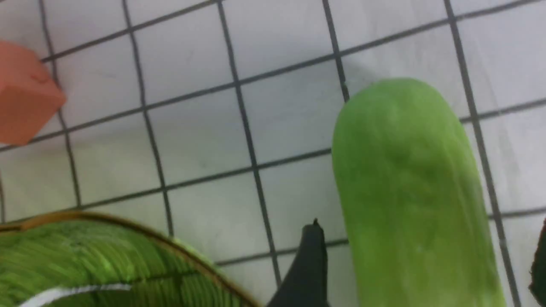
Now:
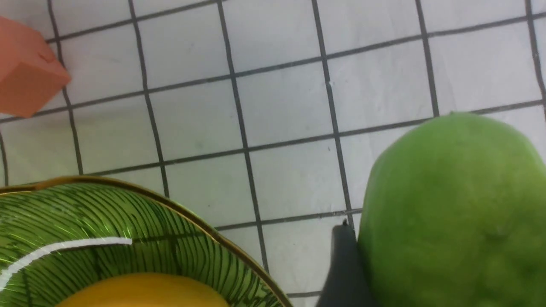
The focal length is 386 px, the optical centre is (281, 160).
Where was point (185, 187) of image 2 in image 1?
[191, 212]
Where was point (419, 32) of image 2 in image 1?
[445, 16]
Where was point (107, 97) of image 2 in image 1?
[103, 117]
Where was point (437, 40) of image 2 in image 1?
[467, 24]
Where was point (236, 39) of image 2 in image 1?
[238, 43]
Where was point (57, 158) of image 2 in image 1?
[54, 187]
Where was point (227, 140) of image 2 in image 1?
[234, 157]
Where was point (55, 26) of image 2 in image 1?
[49, 44]
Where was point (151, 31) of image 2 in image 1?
[149, 40]
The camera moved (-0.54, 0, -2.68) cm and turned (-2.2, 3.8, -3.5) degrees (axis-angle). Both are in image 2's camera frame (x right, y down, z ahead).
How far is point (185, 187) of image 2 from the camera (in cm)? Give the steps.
In image 1: (191, 212)
Lens distortion: small
Corrected for the turn = (191, 212) rotated by (2.2, -3.8, 3.5) degrees = (161, 191)
Shift in x = 161 − 185 = -24 px
Pixels from centre = 161 − 281 = -120 px
Depth = (focal length × move right − pixels from centre × move ahead) ÷ shift = (386 × (-0.54) − (-120) × (-2.68)) ÷ (-24) = (-208.44 − 321.6) ÷ (-24) = -530.04 ÷ (-24) = 22.1 cm
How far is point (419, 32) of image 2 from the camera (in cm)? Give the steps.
In image 1: (445, 16)
Lens distortion: small
Corrected for the turn = (445, 16) rotated by (2.2, -3.8, 3.5) degrees = (426, 12)
Shift in y = 12 − 32 = -20 px
Pixels from centre = 12 − 160 = -148 px
Depth = (focal length × move down − pixels from centre × move ahead) ÷ shift = (386 × 0 − (-148) × (-2.68)) ÷ (-20) = (0 − 396.64) ÷ (-20) = -396.64 ÷ (-20) = 19.8 cm
